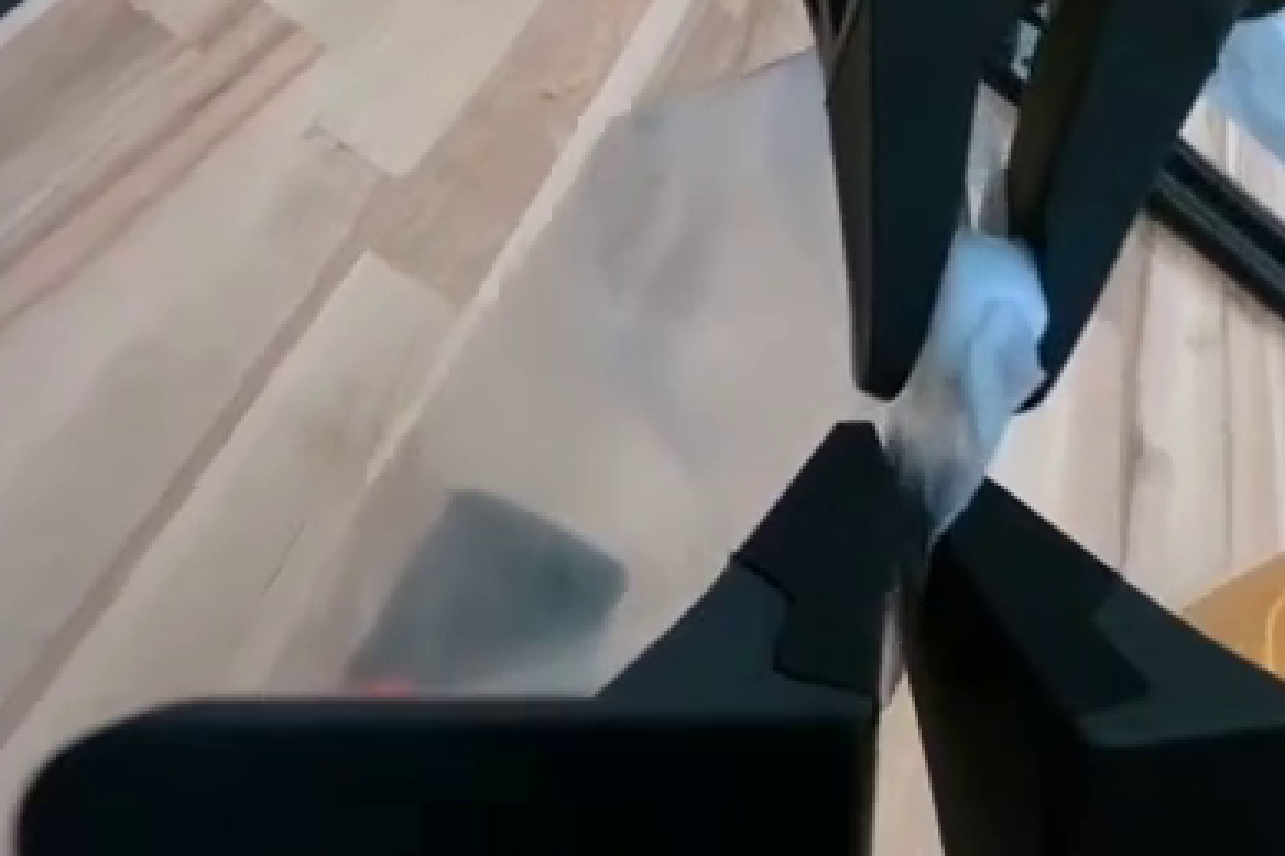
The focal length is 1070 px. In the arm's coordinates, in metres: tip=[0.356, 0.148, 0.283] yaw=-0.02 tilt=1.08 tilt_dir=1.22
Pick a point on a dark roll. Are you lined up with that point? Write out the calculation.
Dark roll: at (510, 566)
Where the gripper would land if lowered straight down: (900, 476)
Offset right in the image ≈ 0.040 m (measured parallel to the ground, though from here the point appears left of the landing spot)
Offset up in the image ≈ 0.095 m (measured parallel to the ground, though from here the point appears below the landing spot)
Image right, in the arm's axes = (cos(yaw), sin(yaw)) = (cos(-0.02), sin(-0.02)) = (1.000, -0.020)
Image up, in the arm's axes = (-sin(yaw), cos(yaw)) = (0.020, 1.000)
Move = offset right · image right + offset up · image up = 0.040 · (1.000, -0.020) + 0.095 · (0.020, 1.000) = (0.042, 0.094) m
Goal = tip + move = (0.356, 0.148) + (0.042, 0.094) = (0.398, 0.242) m
Distance to move = √(0.042² + 0.094²) = 0.103 m
Lined up (within 0.02 m)? 0.103 ≥ 0.02, so no
